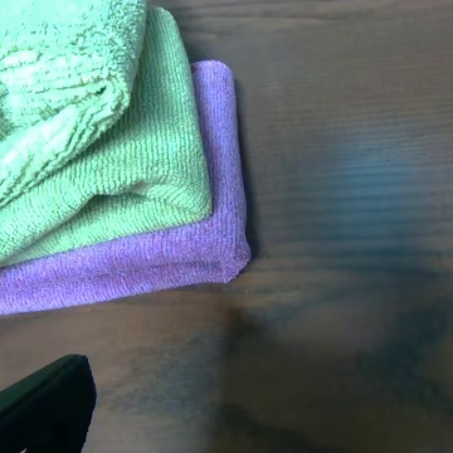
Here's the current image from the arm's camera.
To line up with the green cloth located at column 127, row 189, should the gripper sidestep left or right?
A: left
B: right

A: left

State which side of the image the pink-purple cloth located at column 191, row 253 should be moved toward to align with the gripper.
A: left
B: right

B: right

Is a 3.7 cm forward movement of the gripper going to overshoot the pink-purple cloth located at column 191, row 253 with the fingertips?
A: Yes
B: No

B: No

